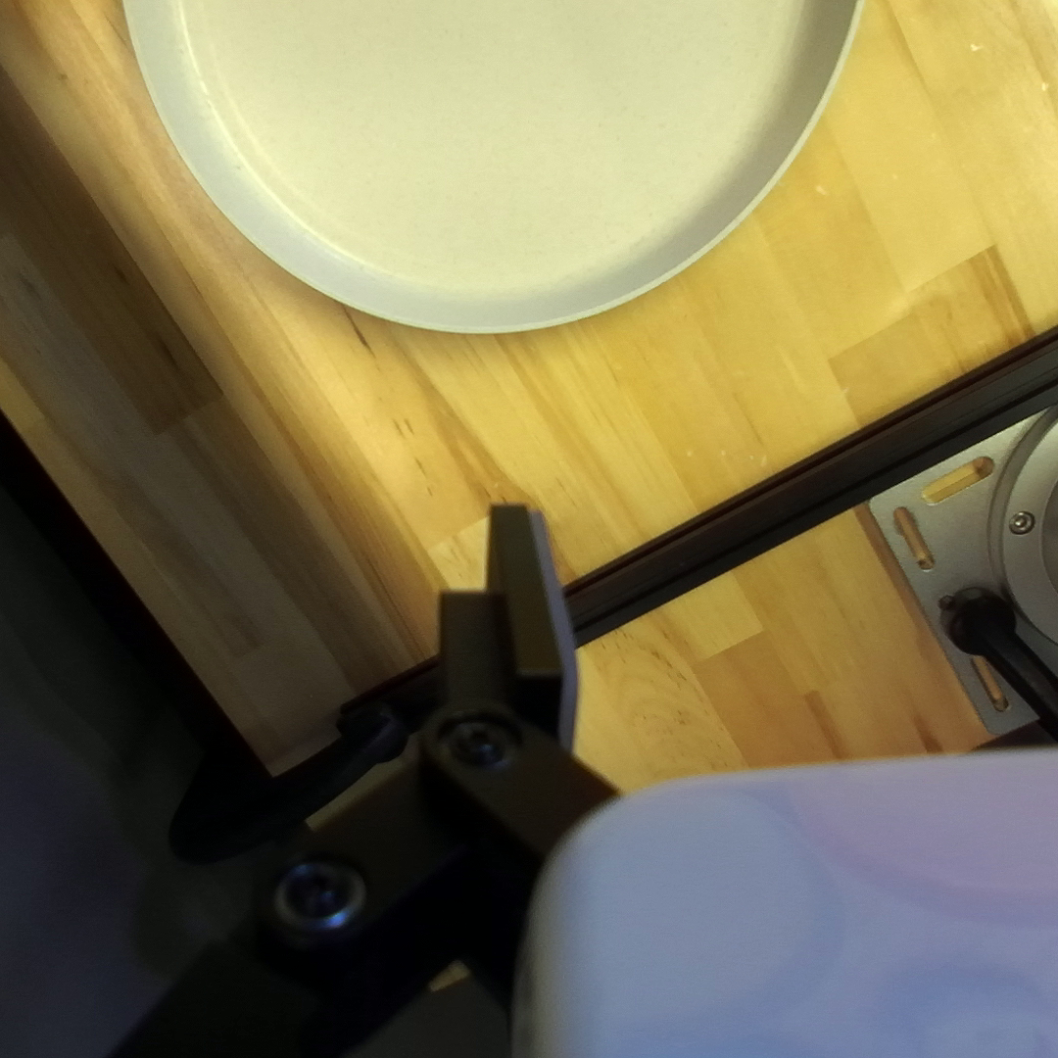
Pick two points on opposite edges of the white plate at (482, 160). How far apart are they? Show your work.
Actual size: about 21.2 cm
Edges: (188, 166), (785, 166)
Size in the image = 785 - 188 = 597 px
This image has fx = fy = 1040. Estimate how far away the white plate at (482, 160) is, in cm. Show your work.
Depth = focal length * actual size / size in the image = 1040 * 21.2 / 597 = 36.9 cm
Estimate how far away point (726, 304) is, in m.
0.398
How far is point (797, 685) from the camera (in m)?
0.449
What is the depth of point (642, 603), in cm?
43.4
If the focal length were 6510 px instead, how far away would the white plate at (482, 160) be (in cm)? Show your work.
Depth = focal length * actual size / size in the image = 6510 * 21.2 / 597 = 231.2 cm
